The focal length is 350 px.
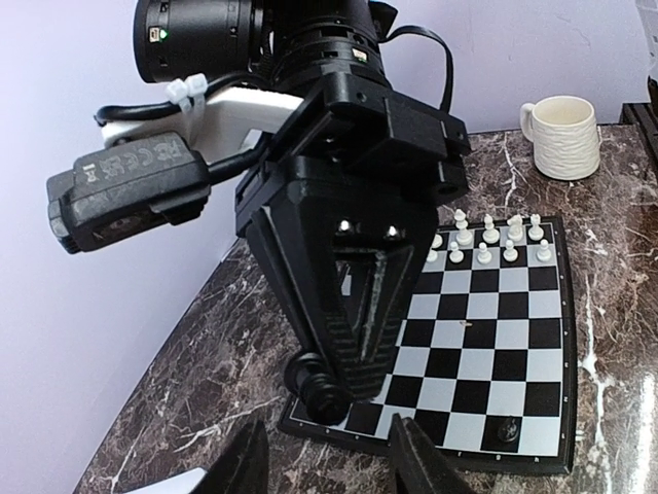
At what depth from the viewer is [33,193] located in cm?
40.3

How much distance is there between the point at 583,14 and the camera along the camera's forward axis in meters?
0.370

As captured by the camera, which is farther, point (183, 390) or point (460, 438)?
point (183, 390)

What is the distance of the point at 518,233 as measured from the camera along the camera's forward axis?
35.0 cm

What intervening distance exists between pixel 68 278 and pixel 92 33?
41.8 cm

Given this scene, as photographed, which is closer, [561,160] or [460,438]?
[460,438]

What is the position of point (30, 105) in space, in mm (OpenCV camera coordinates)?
(-445, -219, 382)

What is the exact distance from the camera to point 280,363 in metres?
0.415

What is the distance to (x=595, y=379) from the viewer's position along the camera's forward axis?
0.227 meters

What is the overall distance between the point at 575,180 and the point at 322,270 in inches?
17.63

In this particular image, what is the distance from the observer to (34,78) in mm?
379

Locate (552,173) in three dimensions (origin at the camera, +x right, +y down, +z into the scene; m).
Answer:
(0.314, -0.101, 0.400)

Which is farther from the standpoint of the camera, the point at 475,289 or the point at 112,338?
the point at 112,338

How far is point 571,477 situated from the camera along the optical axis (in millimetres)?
186

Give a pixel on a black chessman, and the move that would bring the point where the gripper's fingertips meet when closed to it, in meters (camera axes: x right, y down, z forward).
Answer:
(312,385), offset (-0.005, -0.009, 0.019)

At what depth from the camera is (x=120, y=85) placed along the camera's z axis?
50.3cm

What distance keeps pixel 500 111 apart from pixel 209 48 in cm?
60.8

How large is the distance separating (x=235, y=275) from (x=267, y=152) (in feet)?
1.602
